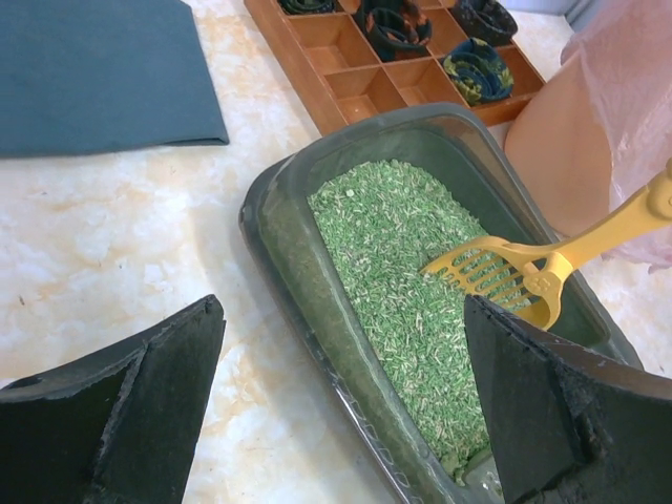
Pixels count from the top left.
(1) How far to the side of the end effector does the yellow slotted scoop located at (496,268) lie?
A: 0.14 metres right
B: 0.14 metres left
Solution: A
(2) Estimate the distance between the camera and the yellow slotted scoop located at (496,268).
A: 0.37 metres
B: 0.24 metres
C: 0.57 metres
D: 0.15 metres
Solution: A
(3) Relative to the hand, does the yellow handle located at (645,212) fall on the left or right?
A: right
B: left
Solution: A
